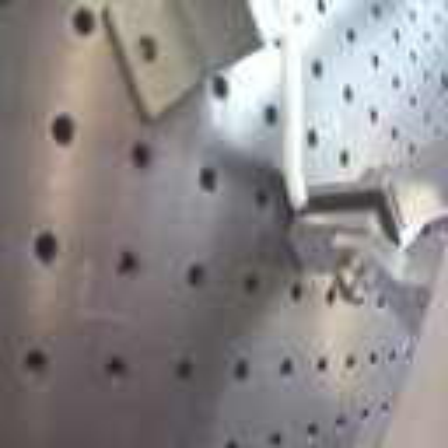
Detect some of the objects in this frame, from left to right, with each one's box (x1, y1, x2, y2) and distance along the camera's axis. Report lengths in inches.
metal bracket: [105, 0, 280, 119], 4.2 in
white rod: [276, 0, 308, 210], 4.5 in

